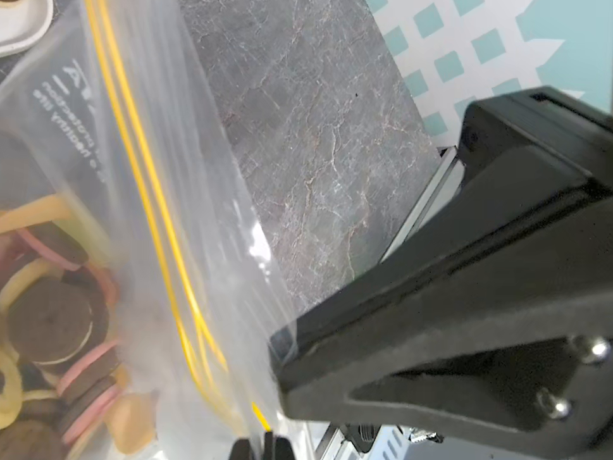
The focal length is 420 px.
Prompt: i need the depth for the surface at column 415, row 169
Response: Roughly 0.534 m

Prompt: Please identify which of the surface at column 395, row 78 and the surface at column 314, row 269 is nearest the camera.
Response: The surface at column 314, row 269

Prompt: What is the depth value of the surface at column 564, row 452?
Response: Roughly 0.116 m

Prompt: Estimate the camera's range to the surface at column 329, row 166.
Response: Roughly 0.411 m

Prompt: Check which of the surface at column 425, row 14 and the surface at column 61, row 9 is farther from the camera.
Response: The surface at column 425, row 14

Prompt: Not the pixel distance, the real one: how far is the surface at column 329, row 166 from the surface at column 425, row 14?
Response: Roughly 0.269 m

